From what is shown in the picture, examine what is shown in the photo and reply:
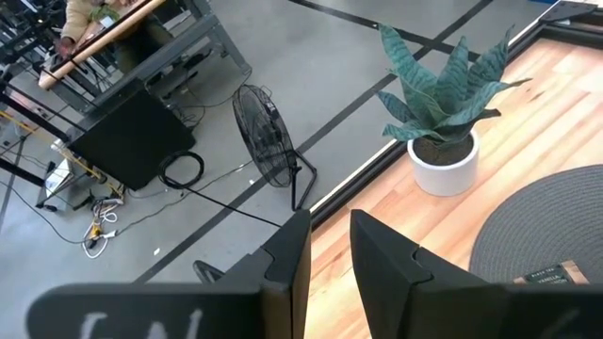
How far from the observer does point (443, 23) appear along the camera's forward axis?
204.9cm

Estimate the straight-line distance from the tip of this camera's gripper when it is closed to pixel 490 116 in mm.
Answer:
303

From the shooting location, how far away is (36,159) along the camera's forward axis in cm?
325.5

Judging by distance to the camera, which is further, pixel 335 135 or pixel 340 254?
pixel 335 135

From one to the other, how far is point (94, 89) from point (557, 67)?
2827mm

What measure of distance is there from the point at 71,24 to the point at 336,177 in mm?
2055

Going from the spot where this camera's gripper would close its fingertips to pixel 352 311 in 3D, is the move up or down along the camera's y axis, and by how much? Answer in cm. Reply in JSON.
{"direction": "down", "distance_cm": 17.5}

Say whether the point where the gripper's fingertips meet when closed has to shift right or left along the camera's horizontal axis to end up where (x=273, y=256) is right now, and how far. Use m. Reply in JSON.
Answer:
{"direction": "left", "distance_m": 0.017}

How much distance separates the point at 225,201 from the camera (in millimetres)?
1862

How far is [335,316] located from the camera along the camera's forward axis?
1.405 feet

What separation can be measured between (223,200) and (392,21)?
1803 mm

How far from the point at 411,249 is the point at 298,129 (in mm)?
1961

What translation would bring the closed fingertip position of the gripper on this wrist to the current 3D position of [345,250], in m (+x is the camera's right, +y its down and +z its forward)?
(0.055, 0.103, 0.371)

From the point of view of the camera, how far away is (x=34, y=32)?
2.22 meters

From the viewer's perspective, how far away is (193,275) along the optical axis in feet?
5.39

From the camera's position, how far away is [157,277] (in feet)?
5.71

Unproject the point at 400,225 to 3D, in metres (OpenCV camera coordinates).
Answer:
(0.149, 0.082, 0.468)

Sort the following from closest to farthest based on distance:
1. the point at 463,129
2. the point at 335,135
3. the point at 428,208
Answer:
the point at 463,129 < the point at 428,208 < the point at 335,135

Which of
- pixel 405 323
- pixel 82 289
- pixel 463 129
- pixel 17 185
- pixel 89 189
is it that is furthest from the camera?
pixel 17 185

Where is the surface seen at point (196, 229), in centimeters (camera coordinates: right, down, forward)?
(-64.7, 34.4, 183.3)

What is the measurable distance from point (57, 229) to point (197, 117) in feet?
4.73

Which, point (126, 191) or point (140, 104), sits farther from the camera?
point (126, 191)

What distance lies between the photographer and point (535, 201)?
409 millimetres

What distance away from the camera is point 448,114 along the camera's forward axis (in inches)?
14.67

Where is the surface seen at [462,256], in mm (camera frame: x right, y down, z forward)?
(213, 114, 409)

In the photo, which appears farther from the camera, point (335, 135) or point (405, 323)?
point (335, 135)

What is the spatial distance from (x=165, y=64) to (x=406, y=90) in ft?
7.75
